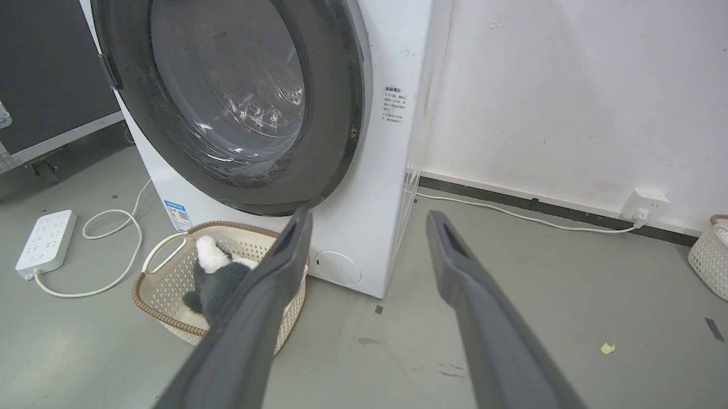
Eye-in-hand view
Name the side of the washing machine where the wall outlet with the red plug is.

The outlet is to the right of the washing machine, but the plug in it is white, not red.

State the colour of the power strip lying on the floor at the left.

The power strip is white.

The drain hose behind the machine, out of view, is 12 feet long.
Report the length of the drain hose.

The drain hose is 12 feet long.

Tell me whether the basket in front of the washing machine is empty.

No, there is a fluffy grey and white item in it.

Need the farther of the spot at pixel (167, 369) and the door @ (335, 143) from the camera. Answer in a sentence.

That would be the spot at pixel (167, 369).

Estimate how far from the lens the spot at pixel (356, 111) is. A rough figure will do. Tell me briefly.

Approximately 35 centimeters.

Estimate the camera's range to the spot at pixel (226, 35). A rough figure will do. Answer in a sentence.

It's about 45 centimeters away.

